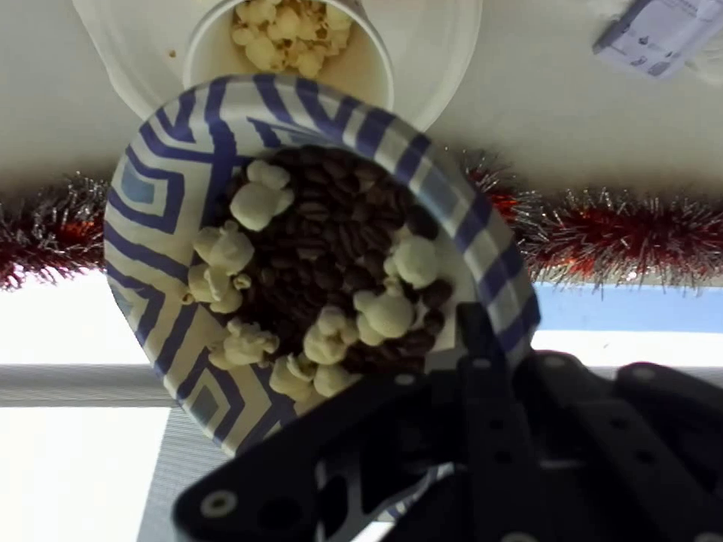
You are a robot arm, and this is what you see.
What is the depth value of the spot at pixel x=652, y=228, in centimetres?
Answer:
The camera is 44.6 centimetres from the spot at pixel x=652, y=228.
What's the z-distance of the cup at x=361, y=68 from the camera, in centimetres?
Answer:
Depth: 29.2 centimetres.
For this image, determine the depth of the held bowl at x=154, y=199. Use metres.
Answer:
About 0.189 metres from the camera.
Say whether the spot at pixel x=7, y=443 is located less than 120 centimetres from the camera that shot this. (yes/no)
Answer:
yes
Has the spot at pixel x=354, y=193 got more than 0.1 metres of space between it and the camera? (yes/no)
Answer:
yes
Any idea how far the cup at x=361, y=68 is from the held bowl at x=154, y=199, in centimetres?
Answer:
I get 15.0 centimetres.
